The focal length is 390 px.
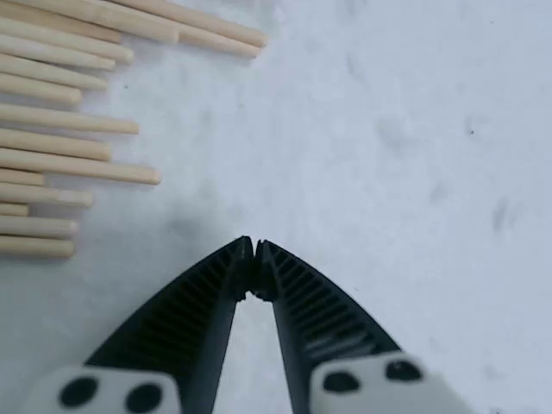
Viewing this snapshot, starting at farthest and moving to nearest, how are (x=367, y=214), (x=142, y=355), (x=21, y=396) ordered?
1. (x=367, y=214)
2. (x=21, y=396)
3. (x=142, y=355)

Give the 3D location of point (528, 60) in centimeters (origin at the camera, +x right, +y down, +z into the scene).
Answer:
(12.8, -7.7, 20.3)

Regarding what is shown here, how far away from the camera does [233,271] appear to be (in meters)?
0.113

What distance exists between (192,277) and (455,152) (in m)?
0.143

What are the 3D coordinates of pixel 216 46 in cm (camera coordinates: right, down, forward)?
(-2.6, -6.2, 15.1)

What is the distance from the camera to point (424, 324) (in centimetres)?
18.0

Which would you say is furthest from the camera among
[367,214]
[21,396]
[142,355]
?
[367,214]

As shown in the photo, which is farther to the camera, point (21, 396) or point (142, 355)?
point (21, 396)

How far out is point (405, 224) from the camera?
0.592 ft

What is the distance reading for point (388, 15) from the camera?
7.15 inches

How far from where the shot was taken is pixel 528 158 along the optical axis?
20.0 centimetres

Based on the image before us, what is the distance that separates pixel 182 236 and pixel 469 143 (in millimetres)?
144

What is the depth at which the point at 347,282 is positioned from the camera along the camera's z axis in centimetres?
16.9

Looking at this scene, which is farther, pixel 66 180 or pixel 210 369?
pixel 66 180

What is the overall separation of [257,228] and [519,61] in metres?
0.163

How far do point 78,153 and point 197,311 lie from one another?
0.074 meters

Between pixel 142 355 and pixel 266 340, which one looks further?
pixel 266 340

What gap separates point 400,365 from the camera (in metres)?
0.079

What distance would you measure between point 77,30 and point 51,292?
9.0 centimetres

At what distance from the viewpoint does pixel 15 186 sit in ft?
0.419

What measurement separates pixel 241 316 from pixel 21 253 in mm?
78

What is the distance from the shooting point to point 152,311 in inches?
3.81

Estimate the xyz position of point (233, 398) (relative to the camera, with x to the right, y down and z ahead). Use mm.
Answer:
(-19, 73, 150)
